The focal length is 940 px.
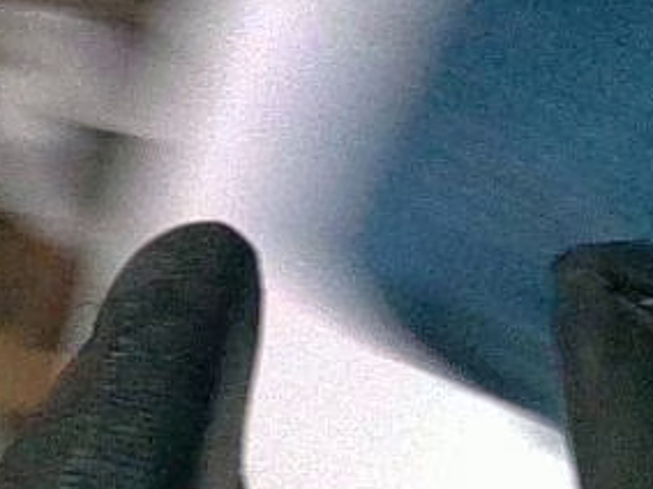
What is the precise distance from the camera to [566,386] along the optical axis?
0.090m

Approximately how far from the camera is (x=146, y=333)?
0.233ft

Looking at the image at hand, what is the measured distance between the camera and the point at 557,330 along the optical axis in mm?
95

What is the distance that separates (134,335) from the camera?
7.1cm

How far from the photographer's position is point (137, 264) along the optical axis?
0.087m

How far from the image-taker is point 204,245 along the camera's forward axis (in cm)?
9.1

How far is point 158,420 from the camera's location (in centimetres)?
6.5
